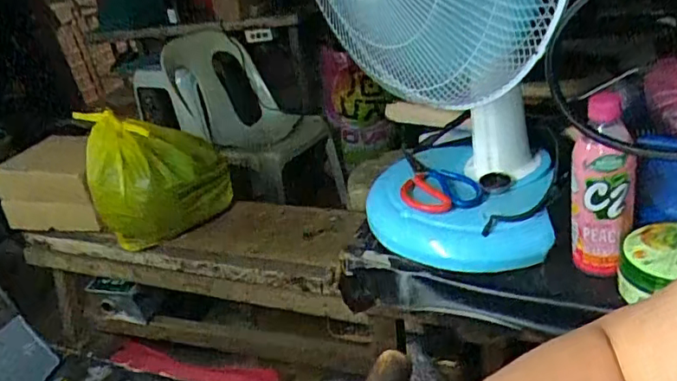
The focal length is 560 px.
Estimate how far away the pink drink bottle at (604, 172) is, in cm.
59.2
